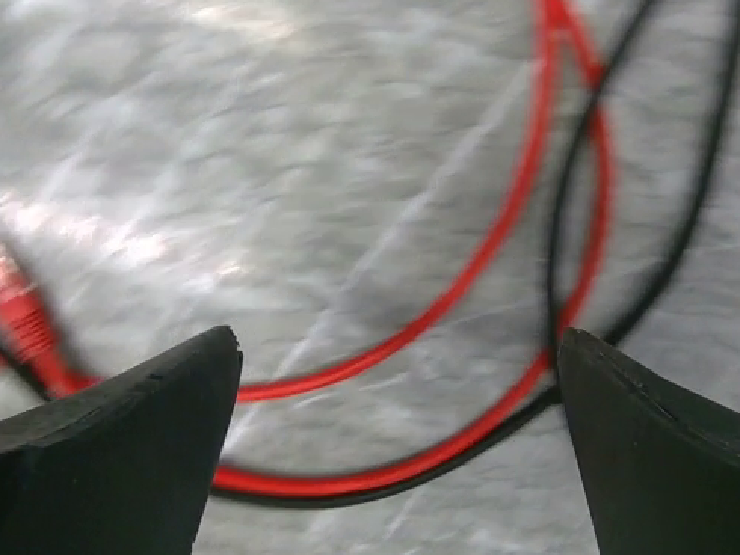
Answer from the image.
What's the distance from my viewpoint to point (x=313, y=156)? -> Somewhere near 8.3in.
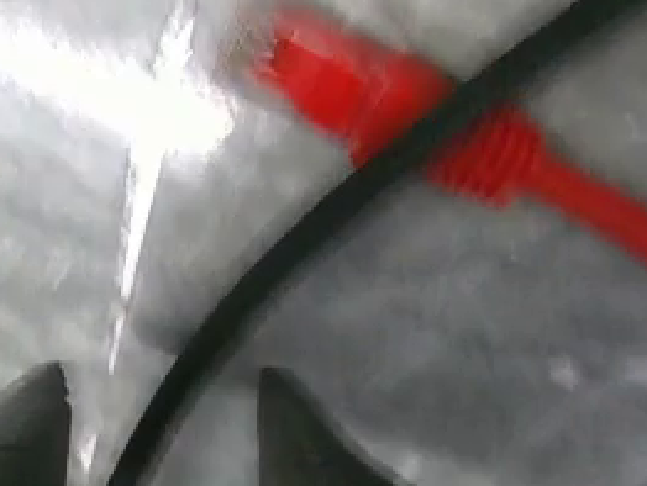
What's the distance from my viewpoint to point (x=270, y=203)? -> Somewhere near 5.8in.
